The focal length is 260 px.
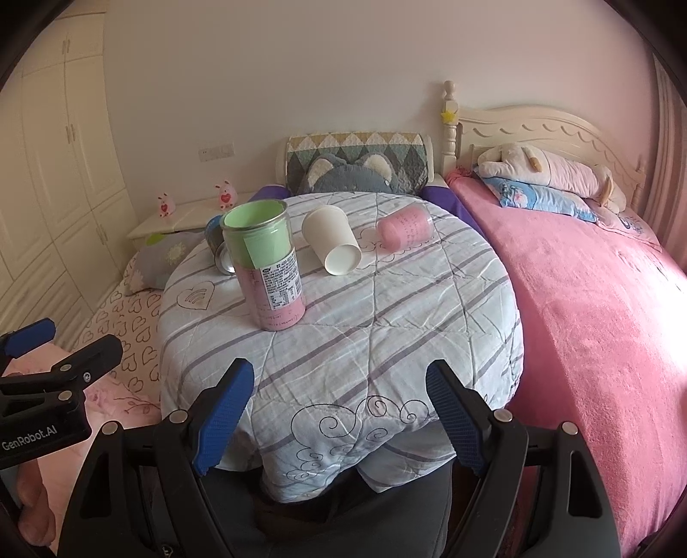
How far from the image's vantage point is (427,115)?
1.060 meters

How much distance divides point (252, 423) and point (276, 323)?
11.1 centimetres

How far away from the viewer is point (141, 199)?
1527mm

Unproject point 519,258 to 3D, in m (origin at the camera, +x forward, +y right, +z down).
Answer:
(0.625, 0.517, -0.103)

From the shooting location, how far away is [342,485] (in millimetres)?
313

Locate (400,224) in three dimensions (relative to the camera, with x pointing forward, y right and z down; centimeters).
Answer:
(36.5, 9.0, -10.1)

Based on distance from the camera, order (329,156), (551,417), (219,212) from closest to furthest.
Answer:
(551,417) < (329,156) < (219,212)

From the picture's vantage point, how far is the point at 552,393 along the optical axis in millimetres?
372

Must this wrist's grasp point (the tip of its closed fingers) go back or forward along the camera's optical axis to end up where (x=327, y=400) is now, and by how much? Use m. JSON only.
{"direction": "forward", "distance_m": 0.094}

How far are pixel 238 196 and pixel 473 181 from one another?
1.255 metres

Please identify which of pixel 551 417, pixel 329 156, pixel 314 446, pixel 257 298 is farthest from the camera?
pixel 329 156

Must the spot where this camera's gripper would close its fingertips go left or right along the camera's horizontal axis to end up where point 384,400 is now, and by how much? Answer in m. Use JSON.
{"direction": "right", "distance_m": 0.040}

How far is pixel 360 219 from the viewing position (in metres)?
0.492

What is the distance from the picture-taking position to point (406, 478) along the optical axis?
0.270 m

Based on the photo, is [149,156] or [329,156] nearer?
[329,156]

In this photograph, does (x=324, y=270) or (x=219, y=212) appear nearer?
(x=324, y=270)

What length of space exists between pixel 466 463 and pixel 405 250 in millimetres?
362

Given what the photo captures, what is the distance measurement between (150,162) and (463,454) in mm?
2108

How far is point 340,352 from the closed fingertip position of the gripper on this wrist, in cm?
13.1

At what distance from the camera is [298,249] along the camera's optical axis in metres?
0.424

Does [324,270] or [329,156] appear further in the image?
[329,156]

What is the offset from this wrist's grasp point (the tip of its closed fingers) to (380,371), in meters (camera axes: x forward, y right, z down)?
(0.109, 0.038, 0.035)

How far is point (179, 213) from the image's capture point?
54.91 inches

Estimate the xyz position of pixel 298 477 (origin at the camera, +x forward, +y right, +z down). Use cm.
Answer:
(24.0, -4.4, 20.1)

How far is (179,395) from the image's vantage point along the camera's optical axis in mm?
271

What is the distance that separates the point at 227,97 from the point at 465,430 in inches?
65.49

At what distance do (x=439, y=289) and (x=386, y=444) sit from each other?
20.3cm
